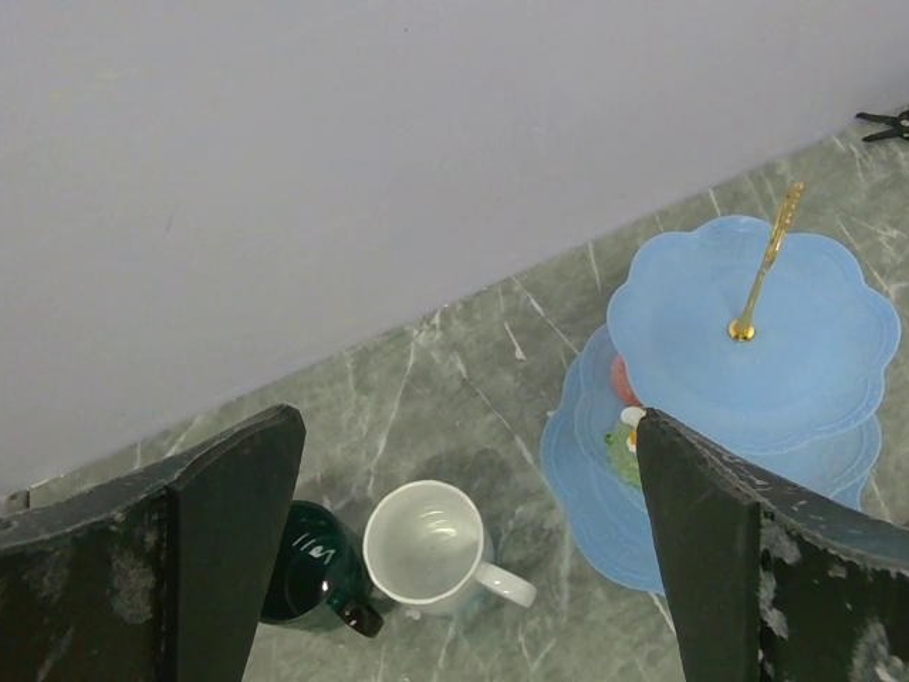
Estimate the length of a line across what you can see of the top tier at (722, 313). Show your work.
Real size ~ 15.3 cm
Edge pixels: (632, 266), (881, 397)
Size in pixels = sqrt((881 - 632)**2 + (397 - 266)**2) = 281 px
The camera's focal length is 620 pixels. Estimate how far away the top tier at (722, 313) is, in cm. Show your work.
Depth = focal length * real size / size in pixels = 620 * 15.3 / 281 = 33.8 cm
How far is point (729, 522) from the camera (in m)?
0.09
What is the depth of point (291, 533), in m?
0.49
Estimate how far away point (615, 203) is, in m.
0.65
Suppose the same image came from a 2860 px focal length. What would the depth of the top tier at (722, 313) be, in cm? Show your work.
Depth = focal length * real size / size in pixels = 2860 * 15.3 / 281 = 155.7 cm
